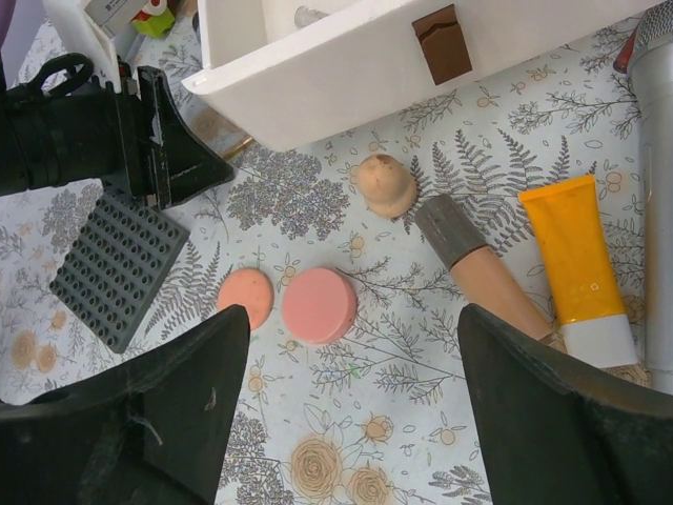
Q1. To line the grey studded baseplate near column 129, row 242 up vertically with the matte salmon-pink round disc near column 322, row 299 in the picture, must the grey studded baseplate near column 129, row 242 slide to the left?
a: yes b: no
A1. b: no

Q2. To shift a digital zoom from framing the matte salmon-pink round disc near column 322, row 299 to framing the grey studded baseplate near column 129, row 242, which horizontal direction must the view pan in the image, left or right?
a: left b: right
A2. a: left

